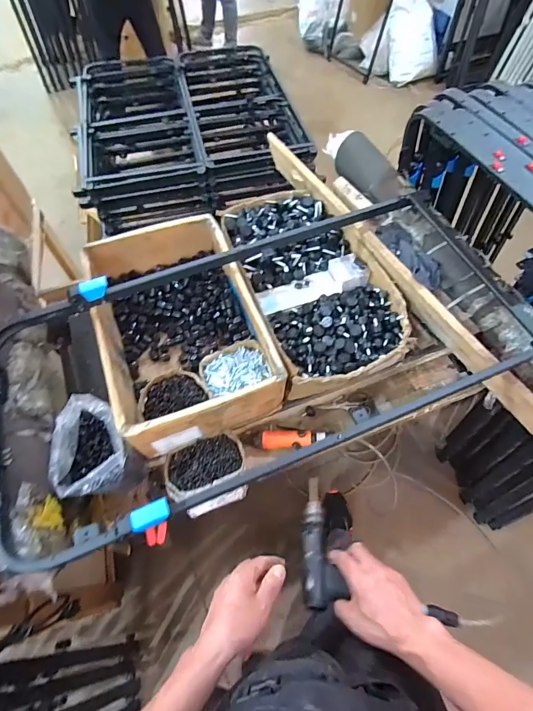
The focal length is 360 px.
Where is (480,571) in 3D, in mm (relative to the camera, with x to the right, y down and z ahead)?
(788, 797, 1342)

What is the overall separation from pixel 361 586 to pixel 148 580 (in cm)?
105.6

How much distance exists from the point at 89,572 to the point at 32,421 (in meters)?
0.72

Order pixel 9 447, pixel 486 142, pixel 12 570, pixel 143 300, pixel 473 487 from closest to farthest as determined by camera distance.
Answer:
pixel 12 570 < pixel 9 447 < pixel 486 142 < pixel 143 300 < pixel 473 487

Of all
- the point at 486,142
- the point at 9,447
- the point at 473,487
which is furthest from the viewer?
the point at 473,487

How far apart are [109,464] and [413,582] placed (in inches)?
48.54

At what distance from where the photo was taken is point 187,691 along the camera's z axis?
41.0cm

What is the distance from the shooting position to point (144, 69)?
2.11 meters

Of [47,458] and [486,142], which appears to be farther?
[486,142]

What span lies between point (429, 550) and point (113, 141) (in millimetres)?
2369

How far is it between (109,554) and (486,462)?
130.8 centimetres

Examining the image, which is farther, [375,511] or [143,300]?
[375,511]

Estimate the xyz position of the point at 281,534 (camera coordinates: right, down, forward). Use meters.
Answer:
(0.057, 0.669, 1.362)

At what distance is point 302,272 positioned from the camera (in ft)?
3.23

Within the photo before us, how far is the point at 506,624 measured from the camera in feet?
4.32

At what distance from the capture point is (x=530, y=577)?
1364 millimetres

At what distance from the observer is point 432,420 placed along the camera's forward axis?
5.017ft

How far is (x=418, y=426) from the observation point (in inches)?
60.77

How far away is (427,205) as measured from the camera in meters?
0.93

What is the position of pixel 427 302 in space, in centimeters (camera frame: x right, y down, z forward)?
(37.7, -12.3, 85.2)

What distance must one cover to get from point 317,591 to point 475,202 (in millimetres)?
1309

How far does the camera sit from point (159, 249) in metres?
1.03

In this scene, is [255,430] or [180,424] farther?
[255,430]
